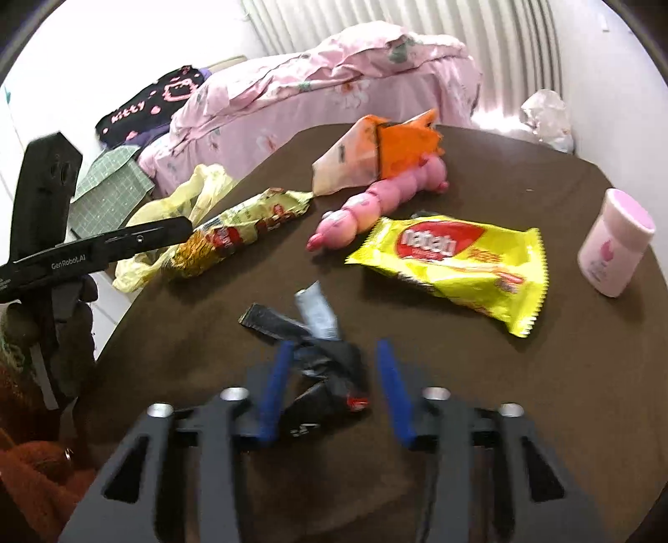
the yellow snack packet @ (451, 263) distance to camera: 15.2 cm
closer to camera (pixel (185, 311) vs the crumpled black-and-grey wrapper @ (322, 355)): the crumpled black-and-grey wrapper @ (322, 355)
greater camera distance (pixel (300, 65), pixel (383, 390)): pixel (300, 65)
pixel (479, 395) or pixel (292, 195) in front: pixel (479, 395)
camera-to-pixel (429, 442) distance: 6.2 cm
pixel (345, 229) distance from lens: 17.4 cm
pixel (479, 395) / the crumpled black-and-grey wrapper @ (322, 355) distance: 8.3 cm
